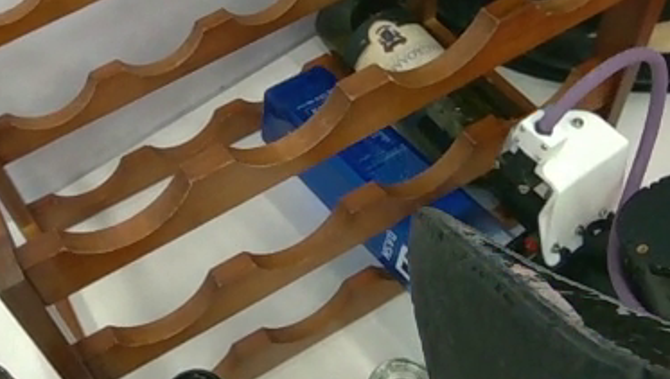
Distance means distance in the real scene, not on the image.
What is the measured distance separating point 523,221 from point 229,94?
1.192ft

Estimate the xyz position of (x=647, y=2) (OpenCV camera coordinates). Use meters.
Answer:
(0.188, -0.116, 0.510)

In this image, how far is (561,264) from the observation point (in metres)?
0.451

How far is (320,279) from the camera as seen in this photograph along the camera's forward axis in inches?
25.16

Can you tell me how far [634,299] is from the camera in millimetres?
390

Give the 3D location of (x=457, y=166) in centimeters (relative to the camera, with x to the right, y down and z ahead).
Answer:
(7.7, -1.7, 53.8)

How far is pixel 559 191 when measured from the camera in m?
0.420

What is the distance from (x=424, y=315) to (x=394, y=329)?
1.584ft

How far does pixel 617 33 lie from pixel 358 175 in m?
0.199

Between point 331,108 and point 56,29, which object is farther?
point 56,29

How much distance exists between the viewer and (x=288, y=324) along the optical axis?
61.8 centimetres

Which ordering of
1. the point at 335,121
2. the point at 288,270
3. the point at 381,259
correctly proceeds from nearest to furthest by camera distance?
the point at 335,121
the point at 288,270
the point at 381,259

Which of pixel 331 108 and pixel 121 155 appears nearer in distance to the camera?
pixel 331 108

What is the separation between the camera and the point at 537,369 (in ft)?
0.333

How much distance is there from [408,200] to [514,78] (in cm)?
28.0

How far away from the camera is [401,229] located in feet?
1.842

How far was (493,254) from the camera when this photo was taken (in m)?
0.123

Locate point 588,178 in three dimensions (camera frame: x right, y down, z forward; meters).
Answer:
(0.127, -0.007, 0.430)

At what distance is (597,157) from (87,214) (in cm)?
41.7

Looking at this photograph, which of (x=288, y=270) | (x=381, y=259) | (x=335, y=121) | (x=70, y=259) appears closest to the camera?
(x=70, y=259)

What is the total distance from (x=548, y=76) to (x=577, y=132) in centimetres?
32.5

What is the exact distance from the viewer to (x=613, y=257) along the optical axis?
0.390 m
